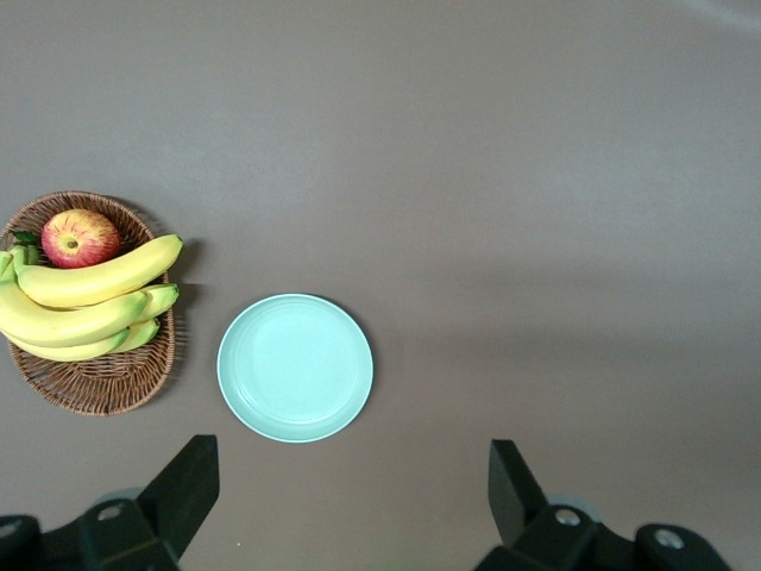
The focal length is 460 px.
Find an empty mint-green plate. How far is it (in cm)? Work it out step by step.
Position in the image: (295, 368)
Edges: (217, 368), (373, 368)
Size in the image = 373 - 217 = 156 px
Physical size ≈ 20.2 cm
Depth = focal length × physical size / size in the image = 460 × 20.2 / 156 = 59.6 cm
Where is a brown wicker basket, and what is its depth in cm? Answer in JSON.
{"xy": [89, 381], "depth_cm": 59.8}
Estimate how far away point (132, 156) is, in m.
0.57
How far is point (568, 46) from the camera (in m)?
0.56
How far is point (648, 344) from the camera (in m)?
0.62
